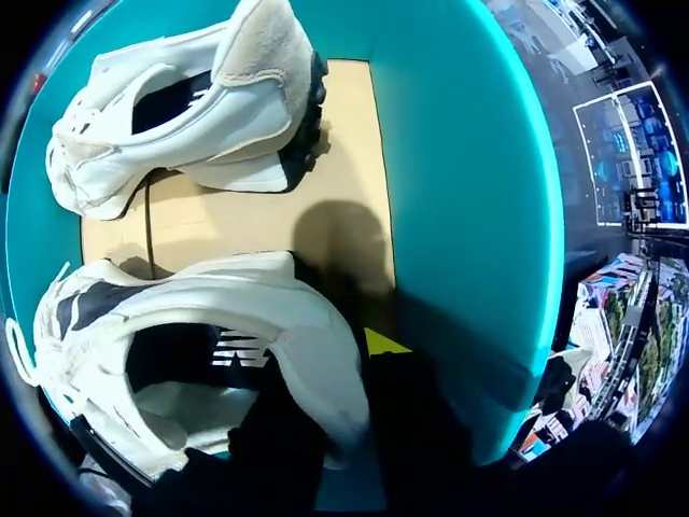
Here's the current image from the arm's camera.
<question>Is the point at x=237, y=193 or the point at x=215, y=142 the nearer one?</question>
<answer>The point at x=215, y=142.</answer>
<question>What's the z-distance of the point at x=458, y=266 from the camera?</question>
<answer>9.2 cm.</answer>
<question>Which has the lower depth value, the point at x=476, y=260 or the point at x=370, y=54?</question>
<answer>The point at x=476, y=260.</answer>
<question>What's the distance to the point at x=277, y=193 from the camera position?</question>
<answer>15.9 cm.</answer>
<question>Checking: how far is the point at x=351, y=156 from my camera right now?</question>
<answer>16.6 cm.</answer>
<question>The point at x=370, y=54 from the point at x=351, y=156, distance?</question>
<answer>10.6 cm.</answer>
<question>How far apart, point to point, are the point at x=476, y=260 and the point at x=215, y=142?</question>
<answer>12.0 cm.</answer>
